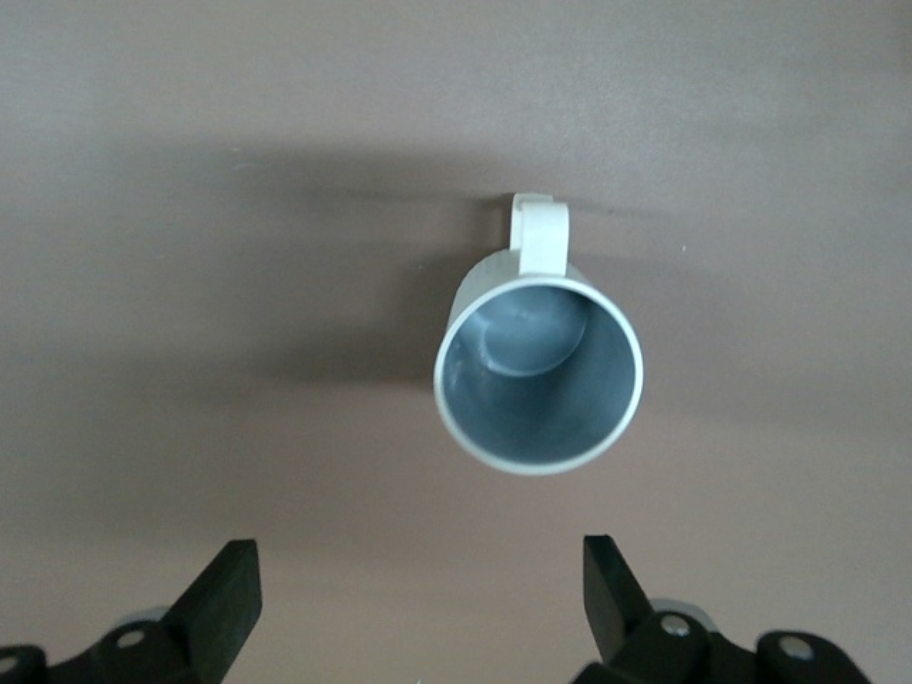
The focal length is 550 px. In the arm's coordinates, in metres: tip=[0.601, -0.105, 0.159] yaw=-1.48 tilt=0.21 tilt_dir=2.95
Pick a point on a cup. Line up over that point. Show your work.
Cup: pixel (540, 374)
Spot straight below the gripper: (454, 355)
Offset right in the picture ~ 0.050 m
Offset up in the picture ~ -0.009 m
Picture right, in the arm's axes = (cos(yaw), sin(yaw)) = (cos(-1.48), sin(-1.48)) = (0.091, -0.996)
Picture up, in the arm's axes = (-sin(yaw), cos(yaw)) = (0.996, 0.091)
Move = offset right * picture right + offset up * picture up = 0.050 * (0.091, -0.996) + (-0.009) * (0.996, 0.091) = (-0.004, -0.051) m
New position = tip + move = (0.601, -0.105) + (-0.004, -0.051) = (0.597, -0.156) m
Distance to move = sqrt((-0.004)**2 + (-0.051)**2) = 0.051 m
Lined up before the move (within 0.02 m)? 0.051 >= 0.02, so no
